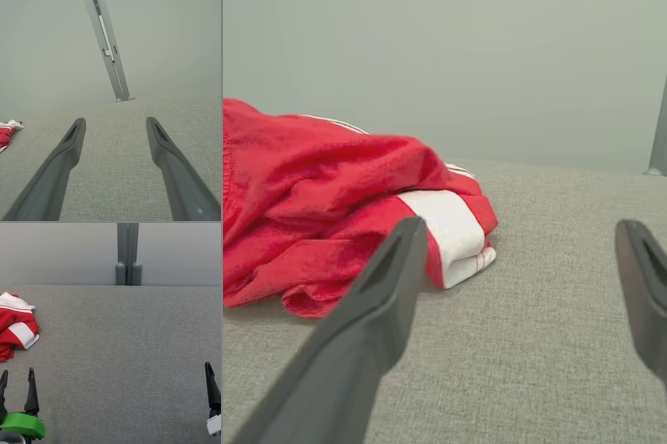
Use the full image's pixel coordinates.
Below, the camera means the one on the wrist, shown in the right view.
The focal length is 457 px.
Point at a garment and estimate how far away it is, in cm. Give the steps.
Pixel: (282, 206)
Opposite edges: (296, 315), (311, 117)
Span in the image = sqrt((311 - 296)^2 + (315 - 117)^2) = 199 px
True span: about 13.0 cm
Depth = focal length * true span / span in the image = 457 * 13.0 / 199 = 29.9 cm
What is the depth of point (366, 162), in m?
0.290
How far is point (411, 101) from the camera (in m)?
0.781
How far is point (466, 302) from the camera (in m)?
0.291
